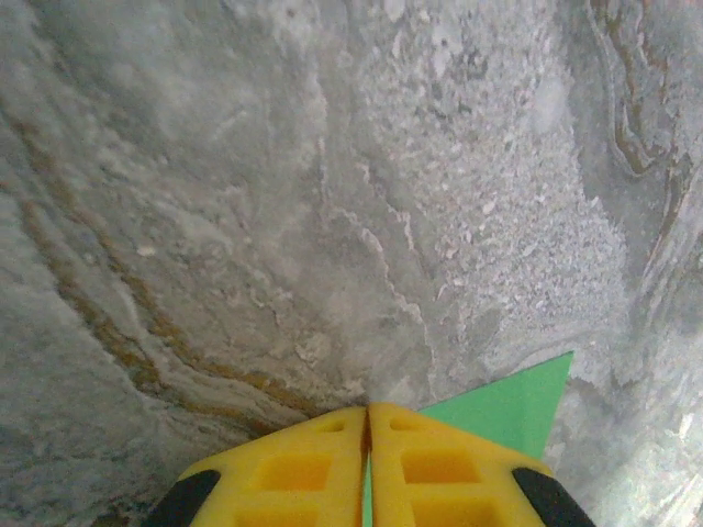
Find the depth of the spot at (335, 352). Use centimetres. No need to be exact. 8
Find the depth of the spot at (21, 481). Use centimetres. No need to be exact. 6
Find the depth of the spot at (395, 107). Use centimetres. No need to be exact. 7
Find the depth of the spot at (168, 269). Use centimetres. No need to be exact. 6
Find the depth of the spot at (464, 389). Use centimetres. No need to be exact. 11
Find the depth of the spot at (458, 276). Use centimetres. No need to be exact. 10
